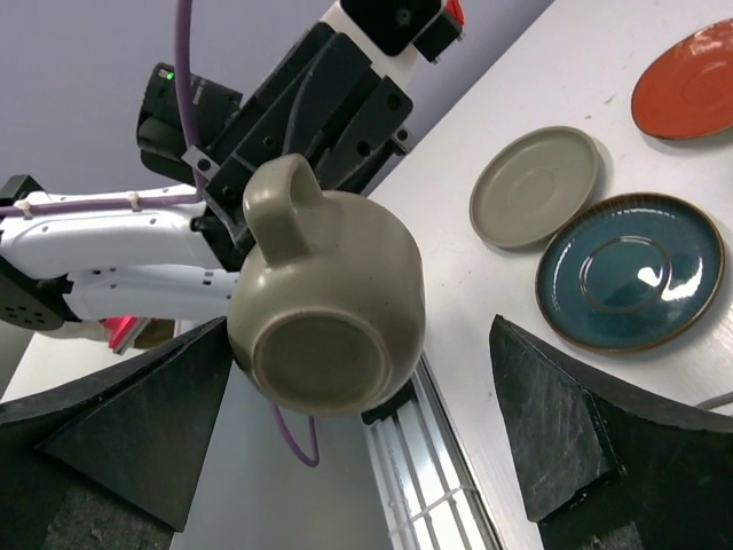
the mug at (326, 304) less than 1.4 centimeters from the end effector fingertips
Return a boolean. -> false
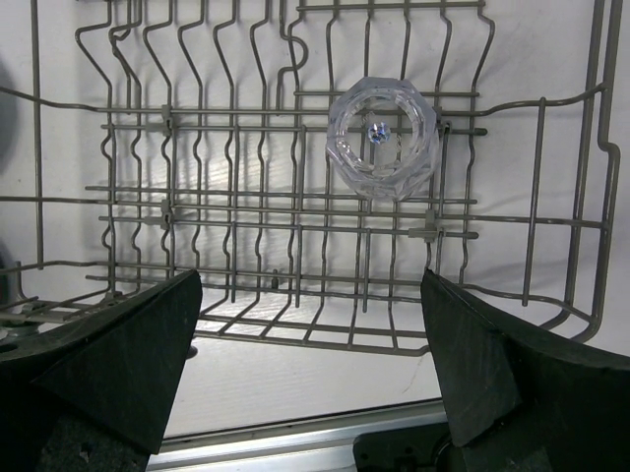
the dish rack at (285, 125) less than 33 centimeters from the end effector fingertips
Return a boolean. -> true
